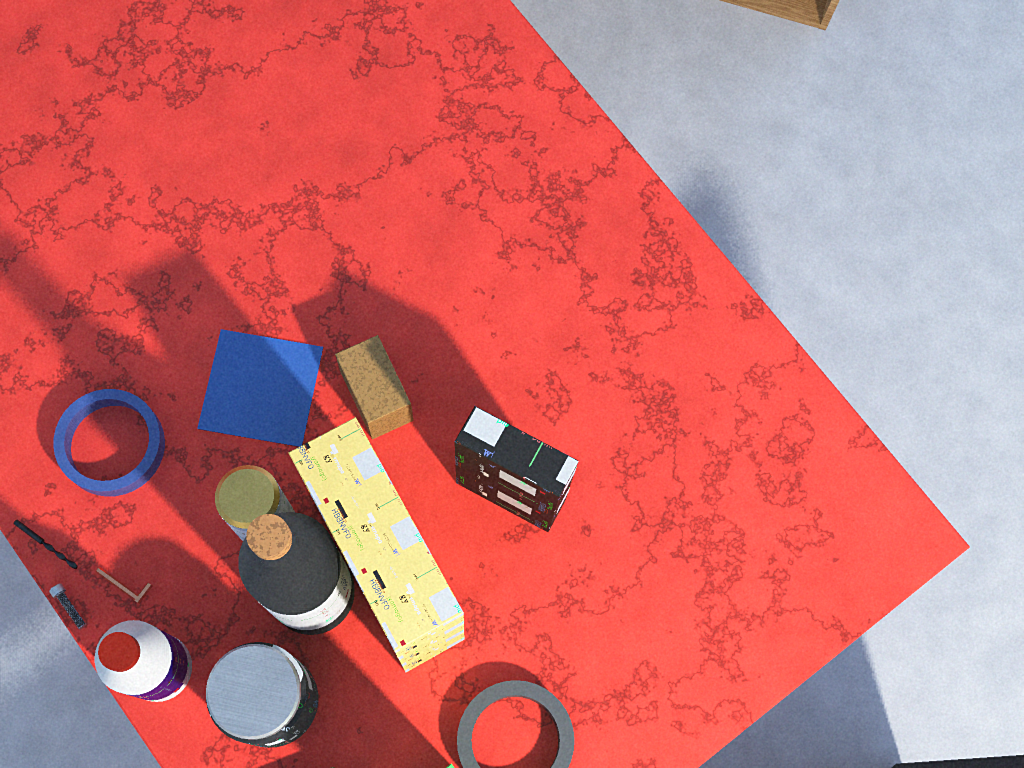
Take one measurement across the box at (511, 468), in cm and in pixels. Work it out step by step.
Real size ~ 9.9 cm
Edge pixels: (456, 440), (565, 497)
Size in pixels = sqrt((565 - 456)**2 + (497 - 440)**2) = 123 px
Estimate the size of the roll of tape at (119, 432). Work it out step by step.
Real size ~ 9.4 cm
Edge pixels: (71, 480), (147, 405)
Size in pixels = sqrt((147 - 71)**2 + (480 - 405)**2) = 107 px
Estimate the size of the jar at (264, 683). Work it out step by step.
Real size ~ 7.9 cm
Edge pixels: (250, 744), (274, 645)
Size in pixels = sqrt((274 - 250)**2 + (744 - 645)**2) = 102 px
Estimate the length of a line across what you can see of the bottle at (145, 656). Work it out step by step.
Real size ~ 5.6 cm
Edge pixels: (127, 694), (159, 630)
Size in pixels = sqrt((159 - 127)**2 + (694 - 630)**2) = 72 px
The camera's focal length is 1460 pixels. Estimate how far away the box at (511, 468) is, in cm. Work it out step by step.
Depth = focal length * real size / size in pixels = 1460 * 9.9 / 123 = 117.5 cm
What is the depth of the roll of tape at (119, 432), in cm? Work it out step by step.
Depth = focal length * real size / size in pixels = 1460 * 9.4 / 107 = 128.3 cm
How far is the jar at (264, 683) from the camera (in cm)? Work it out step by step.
Depth = focal length * real size / size in pixels = 1460 * 7.9 / 102 = 113.1 cm
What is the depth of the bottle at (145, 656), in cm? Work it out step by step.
Depth = focal length * real size / size in pixels = 1460 * 5.6 / 72 = 113.6 cm
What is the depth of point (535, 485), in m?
1.175
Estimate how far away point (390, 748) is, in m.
1.275
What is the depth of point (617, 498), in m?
1.340
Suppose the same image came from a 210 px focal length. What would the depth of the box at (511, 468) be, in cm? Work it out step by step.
Depth = focal length * real size / size in pixels = 210 * 9.9 / 123 = 16.9 cm
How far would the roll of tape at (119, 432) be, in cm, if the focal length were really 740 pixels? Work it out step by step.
Depth = focal length * real size / size in pixels = 740 * 9.4 / 107 = 65.0 cm
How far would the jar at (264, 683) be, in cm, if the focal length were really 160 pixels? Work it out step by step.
Depth = focal length * real size / size in pixels = 160 * 7.9 / 102 = 12.4 cm
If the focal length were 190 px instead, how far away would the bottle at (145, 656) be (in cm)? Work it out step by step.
Depth = focal length * real size / size in pixels = 190 * 5.6 / 72 = 14.8 cm
